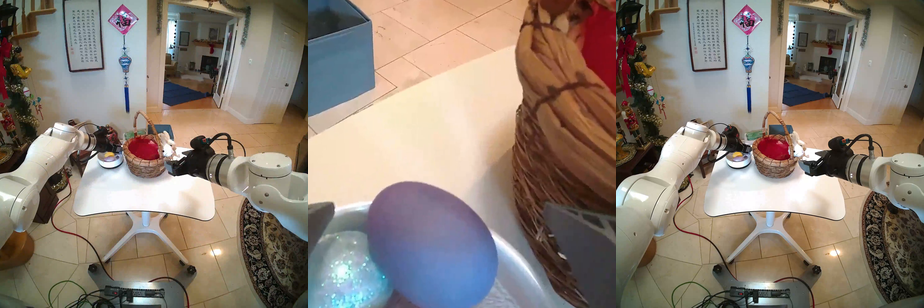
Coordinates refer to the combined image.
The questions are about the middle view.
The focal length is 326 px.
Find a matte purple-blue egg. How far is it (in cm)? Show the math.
Pixel: (430, 248)
Opposite edges: (372, 201), (489, 292)
Size in pixels = √((489 − 372)² + (292 − 201)²) = 148 px
Physical size ≈ 5.2 cm
Distance = focal length × physical size / size in pixels = 326 × 5.2 / 148 = 11.5 cm
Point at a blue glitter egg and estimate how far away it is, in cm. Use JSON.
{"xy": [331, 291], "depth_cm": 11.4}
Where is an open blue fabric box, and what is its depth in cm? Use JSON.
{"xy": [318, 50], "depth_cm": 108.1}
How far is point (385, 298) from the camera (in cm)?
11.5
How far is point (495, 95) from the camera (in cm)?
27.8
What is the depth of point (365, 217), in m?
0.139
